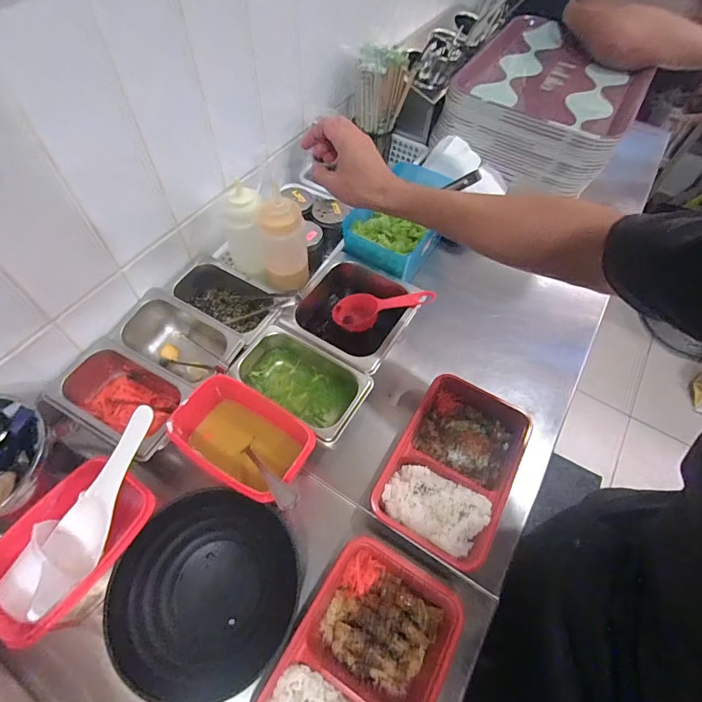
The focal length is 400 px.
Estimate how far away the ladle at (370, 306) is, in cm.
61.9
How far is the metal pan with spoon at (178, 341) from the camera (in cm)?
58.3
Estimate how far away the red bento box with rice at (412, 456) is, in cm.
52.2
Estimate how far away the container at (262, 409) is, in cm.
49.8
